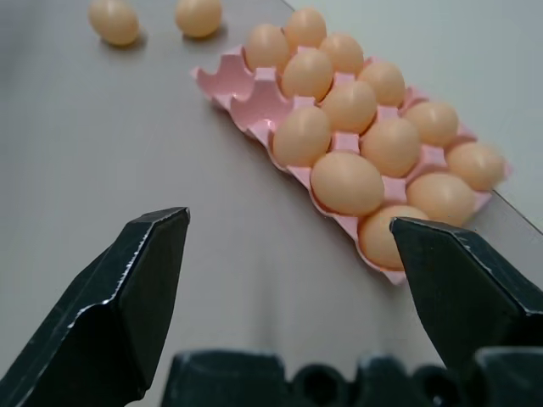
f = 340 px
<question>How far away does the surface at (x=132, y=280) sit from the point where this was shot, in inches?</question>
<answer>Approximately 2.4 in</answer>
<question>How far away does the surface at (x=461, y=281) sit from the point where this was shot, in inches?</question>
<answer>Approximately 2.8 in</answer>
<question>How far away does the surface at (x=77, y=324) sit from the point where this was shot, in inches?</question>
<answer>Approximately 2.1 in</answer>
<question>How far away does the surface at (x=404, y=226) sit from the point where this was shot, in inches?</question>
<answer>Approximately 3.8 in</answer>
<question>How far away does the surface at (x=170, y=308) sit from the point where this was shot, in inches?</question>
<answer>Approximately 3.3 in</answer>
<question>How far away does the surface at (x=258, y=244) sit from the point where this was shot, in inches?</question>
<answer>Approximately 9.3 in</answer>
